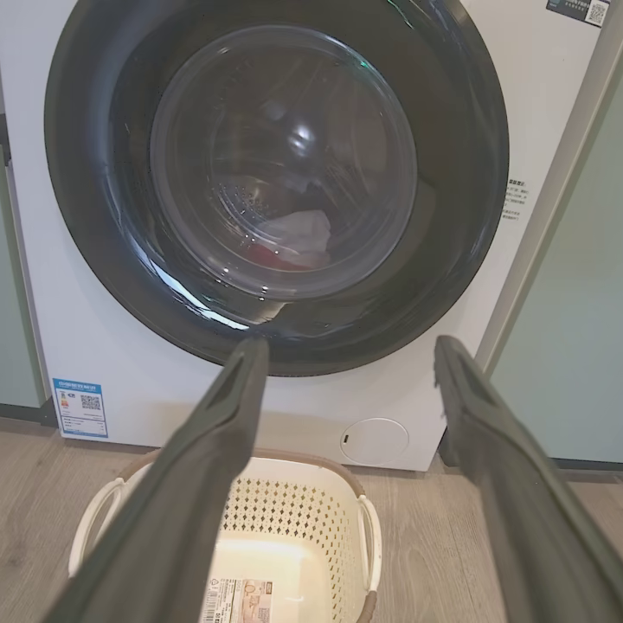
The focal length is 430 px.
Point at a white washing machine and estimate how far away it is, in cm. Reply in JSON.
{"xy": [283, 152], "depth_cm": 48.6}
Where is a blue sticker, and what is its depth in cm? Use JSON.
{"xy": [79, 401], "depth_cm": 62.4}
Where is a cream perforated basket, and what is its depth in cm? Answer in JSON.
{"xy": [298, 542], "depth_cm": 59.8}
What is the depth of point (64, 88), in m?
0.396
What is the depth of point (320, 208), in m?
0.516
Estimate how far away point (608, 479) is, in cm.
86.7
